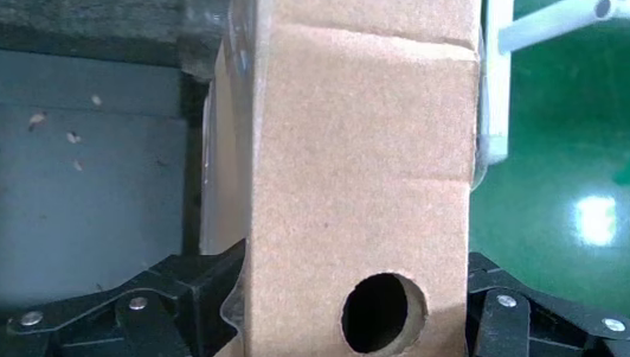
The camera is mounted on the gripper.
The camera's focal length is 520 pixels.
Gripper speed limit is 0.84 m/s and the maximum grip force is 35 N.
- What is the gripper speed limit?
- 0.84 m/s
- Do you think the cardboard box @ (x=355, y=235) or point (x=25, y=279) is closer to the camera? Tell me briefly.
- The cardboard box @ (x=355, y=235) is the nearer one.
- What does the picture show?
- It shows a brown cardboard box with a round hole, positioned between two black gripper jaws.
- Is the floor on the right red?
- No, the floor on the right is green.
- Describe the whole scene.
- A brown cardboard box with a round hole in it is between the two black jaws of a gripper. To the left is a grey surface with a few small pale specks on it. To the right is a shiny green floor with a bright reflection and part of a white frame.
- Given point (x=20, y=165) and point (x=70, y=346), return the one farther from the camera. Tell me briefly.
- That's point (x=20, y=165).
